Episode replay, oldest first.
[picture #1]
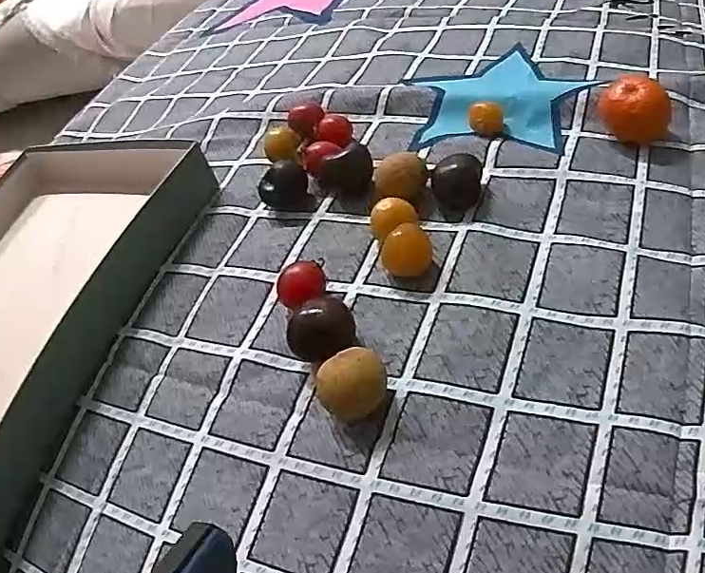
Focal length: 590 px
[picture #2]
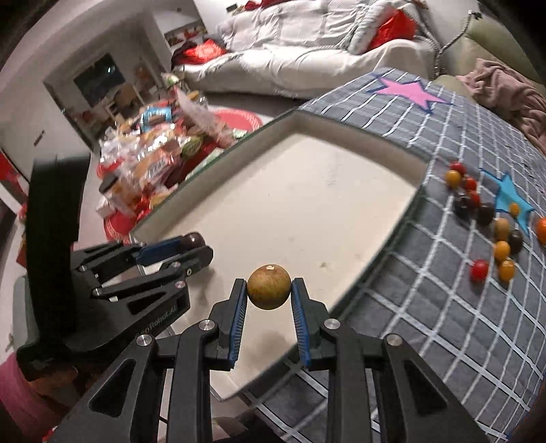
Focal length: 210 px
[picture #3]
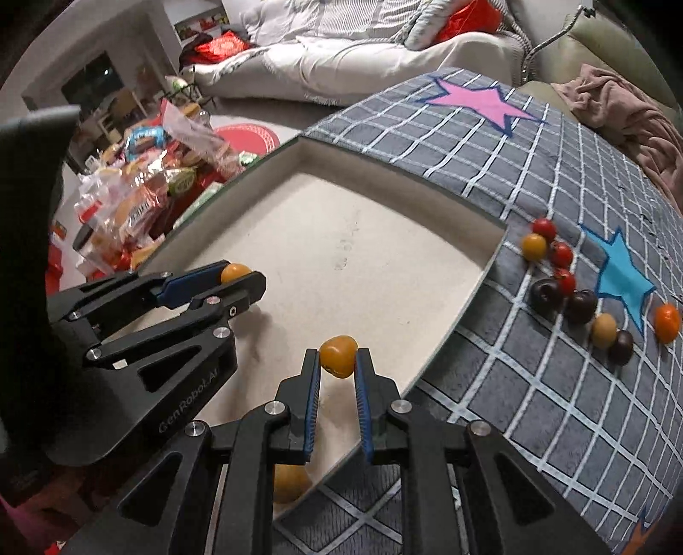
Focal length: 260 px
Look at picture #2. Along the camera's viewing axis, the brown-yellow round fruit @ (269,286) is 11 cm out.
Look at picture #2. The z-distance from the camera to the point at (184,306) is 11 cm.
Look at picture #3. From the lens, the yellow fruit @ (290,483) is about 11 cm away.
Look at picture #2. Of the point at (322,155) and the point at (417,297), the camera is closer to the point at (417,297).
